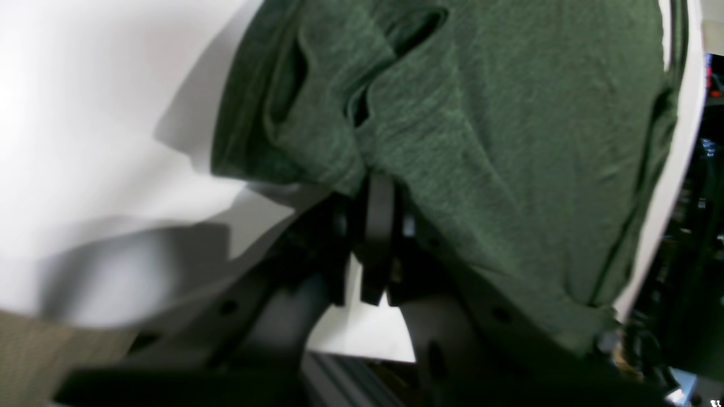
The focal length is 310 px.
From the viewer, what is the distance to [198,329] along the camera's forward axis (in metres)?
0.057

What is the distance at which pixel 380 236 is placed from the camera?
0.298ft

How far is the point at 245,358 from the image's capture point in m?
0.058

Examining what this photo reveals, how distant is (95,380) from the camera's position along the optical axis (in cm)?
4.0

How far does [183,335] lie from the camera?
5.5cm
